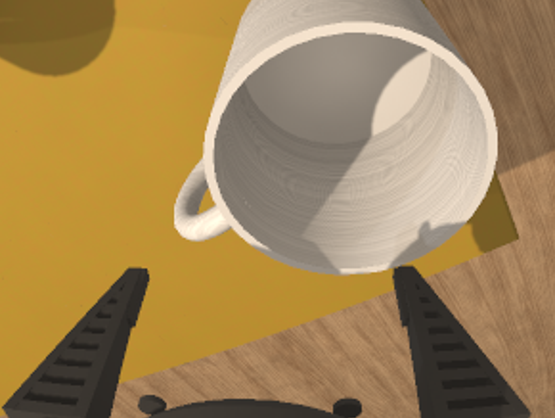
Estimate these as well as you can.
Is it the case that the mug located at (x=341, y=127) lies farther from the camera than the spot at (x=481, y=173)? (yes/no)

yes

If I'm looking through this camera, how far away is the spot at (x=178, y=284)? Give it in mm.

about 320 millimetres

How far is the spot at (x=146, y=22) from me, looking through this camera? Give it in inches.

about 8.8 inches

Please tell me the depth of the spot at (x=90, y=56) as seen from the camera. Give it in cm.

about 23.4 centimetres

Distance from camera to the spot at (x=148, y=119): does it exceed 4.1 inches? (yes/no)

yes

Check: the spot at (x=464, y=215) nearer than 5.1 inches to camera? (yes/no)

no

